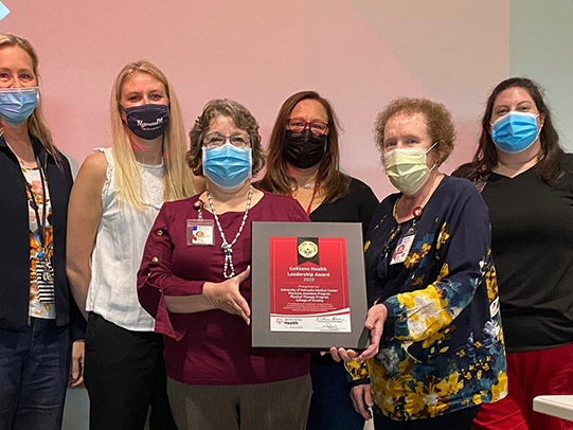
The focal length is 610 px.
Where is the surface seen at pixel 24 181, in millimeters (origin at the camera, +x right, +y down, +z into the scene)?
(-870, -111, 1999)

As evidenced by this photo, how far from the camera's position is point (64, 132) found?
256 cm

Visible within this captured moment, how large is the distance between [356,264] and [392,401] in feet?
1.41

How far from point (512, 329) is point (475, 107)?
3.88ft

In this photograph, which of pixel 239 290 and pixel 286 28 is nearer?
pixel 239 290

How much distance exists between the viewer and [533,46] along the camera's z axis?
2908 millimetres

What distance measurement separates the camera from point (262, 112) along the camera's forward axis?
8.87ft

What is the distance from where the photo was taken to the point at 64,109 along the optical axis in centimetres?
255

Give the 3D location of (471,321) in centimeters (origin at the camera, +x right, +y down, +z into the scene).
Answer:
(52, 30, 174)

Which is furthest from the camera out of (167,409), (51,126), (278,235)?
(51,126)

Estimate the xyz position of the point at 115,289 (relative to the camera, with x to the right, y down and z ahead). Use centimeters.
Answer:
(-56, 25, 200)

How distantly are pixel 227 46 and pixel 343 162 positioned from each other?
736mm

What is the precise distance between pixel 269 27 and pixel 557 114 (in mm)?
1422

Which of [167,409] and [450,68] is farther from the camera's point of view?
[450,68]

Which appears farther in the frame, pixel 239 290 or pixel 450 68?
pixel 450 68

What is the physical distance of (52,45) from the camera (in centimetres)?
254

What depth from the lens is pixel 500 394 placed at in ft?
5.72

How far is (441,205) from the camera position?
1.75 metres

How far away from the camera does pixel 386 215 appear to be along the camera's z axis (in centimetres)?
198

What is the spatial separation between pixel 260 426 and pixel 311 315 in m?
0.36

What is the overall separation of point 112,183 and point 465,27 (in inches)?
71.3

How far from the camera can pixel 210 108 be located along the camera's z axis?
1872 millimetres

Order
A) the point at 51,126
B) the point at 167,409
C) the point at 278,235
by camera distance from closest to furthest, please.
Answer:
the point at 278,235 < the point at 167,409 < the point at 51,126
